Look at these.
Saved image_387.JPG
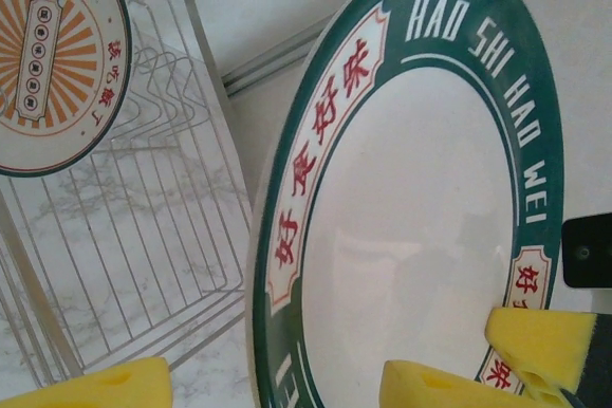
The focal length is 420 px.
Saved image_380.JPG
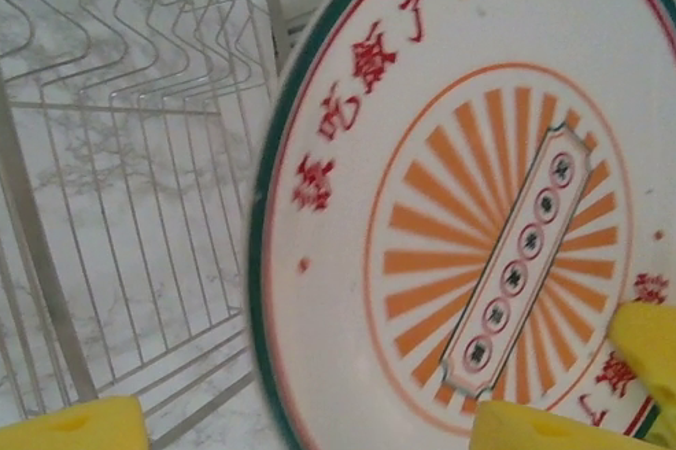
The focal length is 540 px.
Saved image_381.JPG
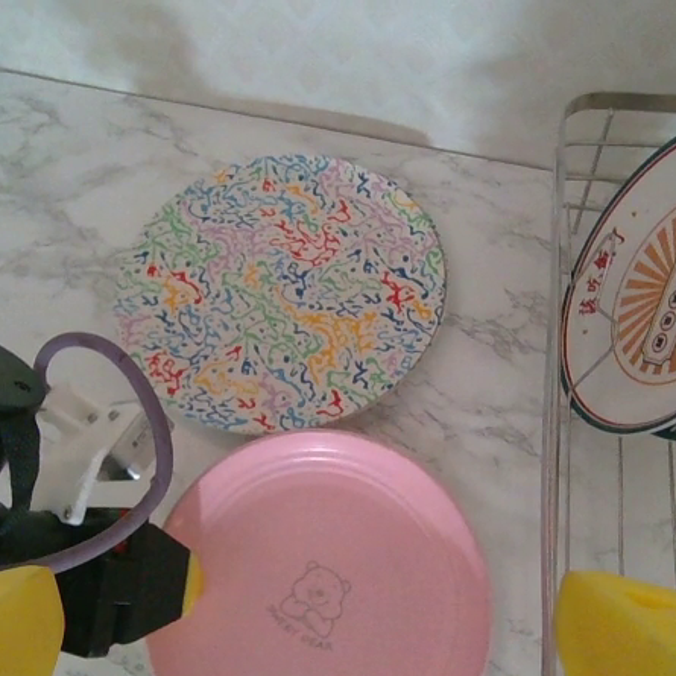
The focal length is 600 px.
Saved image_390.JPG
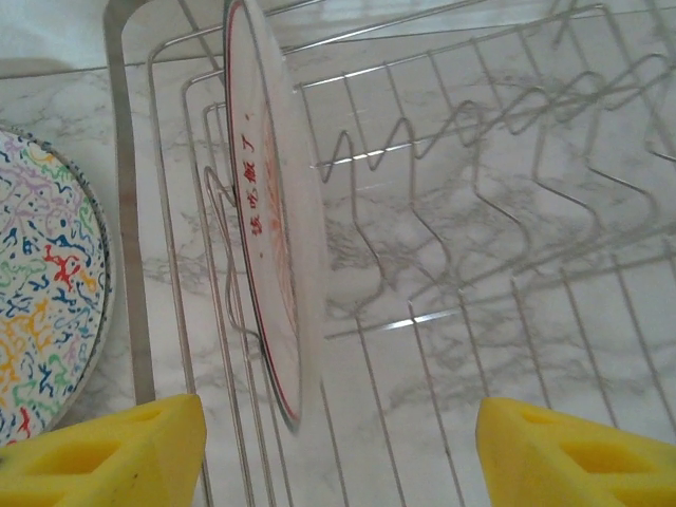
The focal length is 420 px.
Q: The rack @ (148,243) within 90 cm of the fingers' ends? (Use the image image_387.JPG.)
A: yes
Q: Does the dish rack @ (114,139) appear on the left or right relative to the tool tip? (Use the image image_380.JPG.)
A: Left, as far as I can tell.
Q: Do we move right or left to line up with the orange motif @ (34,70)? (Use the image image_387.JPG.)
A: Easy: left.
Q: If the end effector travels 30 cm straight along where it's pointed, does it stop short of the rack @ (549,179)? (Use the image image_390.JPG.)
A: no
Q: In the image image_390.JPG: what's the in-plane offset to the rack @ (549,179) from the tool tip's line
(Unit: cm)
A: 14.0 cm right and 0.3 cm up in the end effector's frame.
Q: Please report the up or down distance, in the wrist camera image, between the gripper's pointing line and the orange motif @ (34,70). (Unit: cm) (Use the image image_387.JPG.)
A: The orange motif @ (34,70) is 4.1 cm up.
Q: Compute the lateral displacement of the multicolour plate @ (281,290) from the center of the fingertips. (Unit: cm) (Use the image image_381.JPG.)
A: Looks like 2.1 cm left.
